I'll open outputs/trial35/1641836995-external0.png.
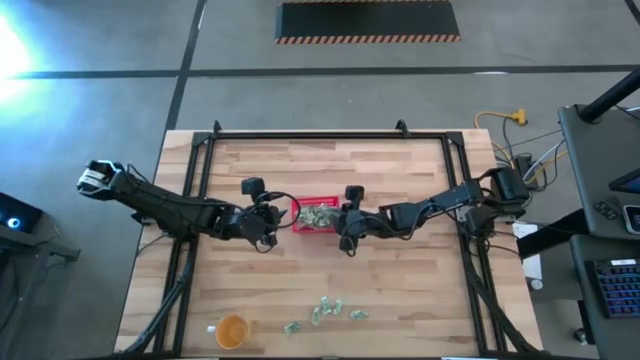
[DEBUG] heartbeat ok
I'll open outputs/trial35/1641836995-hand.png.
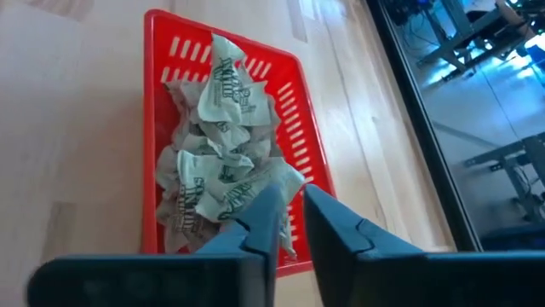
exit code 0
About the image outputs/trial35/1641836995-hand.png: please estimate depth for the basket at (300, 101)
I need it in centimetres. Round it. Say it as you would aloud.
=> Twenty-one centimetres
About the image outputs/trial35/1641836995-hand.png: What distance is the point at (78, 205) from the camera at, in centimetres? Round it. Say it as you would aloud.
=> Fifteen centimetres
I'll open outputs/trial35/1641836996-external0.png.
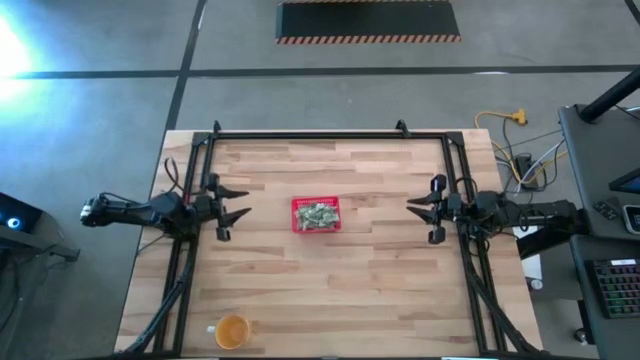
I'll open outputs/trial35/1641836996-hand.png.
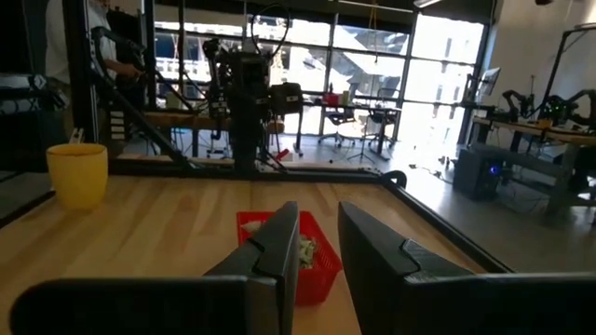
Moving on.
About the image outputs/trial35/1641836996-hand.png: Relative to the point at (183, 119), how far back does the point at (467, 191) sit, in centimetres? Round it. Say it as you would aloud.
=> One hundred sixty-three centimetres
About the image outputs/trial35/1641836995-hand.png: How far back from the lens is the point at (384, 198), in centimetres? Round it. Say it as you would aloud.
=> Thirty centimetres
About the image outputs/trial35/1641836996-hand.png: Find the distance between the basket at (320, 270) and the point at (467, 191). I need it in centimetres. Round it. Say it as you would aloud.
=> Three hundred forty-one centimetres
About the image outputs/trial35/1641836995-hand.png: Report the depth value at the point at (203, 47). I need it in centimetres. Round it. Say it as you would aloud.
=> Eighteen centimetres
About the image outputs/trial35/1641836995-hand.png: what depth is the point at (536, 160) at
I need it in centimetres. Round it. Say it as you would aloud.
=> Two hundred forty-six centimetres
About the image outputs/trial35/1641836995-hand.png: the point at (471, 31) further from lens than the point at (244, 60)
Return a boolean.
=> True
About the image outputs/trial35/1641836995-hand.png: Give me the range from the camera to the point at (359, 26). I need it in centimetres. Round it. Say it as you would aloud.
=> Forty-four centimetres
